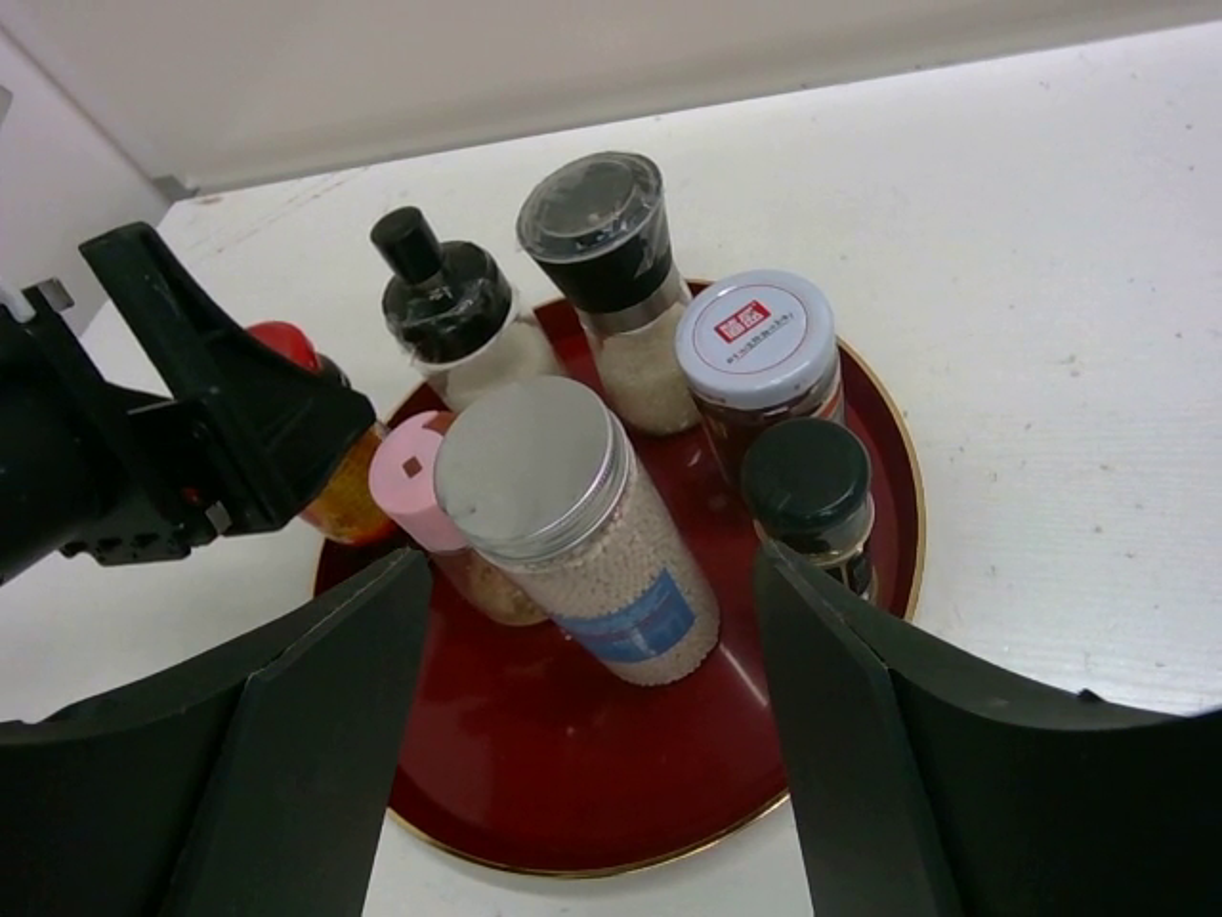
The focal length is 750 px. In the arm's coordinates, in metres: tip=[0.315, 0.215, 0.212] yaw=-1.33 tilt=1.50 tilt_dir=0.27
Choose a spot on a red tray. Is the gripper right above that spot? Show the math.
Red tray: at (545, 765)
Where the gripper would land: (764, 776)
Error right in the picture ≈ -0.094 m
Error up in the picture ≈ 0.012 m
Picture right, in the arm's axes = (cos(yaw), sin(yaw)) = (cos(-1.33), sin(-1.33)) = (0.238, -0.971)
Picture up, in the arm's axes = (-sin(yaw), cos(yaw)) = (0.971, 0.238)
Move = error right × picture right + error up × picture up = -0.094 × (0.238, -0.971) + 0.012 × (0.971, 0.238) = (-0.011, 0.094) m
New position = tip + move = (0.315, 0.215) + (-0.011, 0.094) = (0.304, 0.309) m
Length of the move = √((-0.011)² + 0.094²) = 0.095 m
Lined up (within 0.02 m)? 0.095 ≥ 0.02, so no
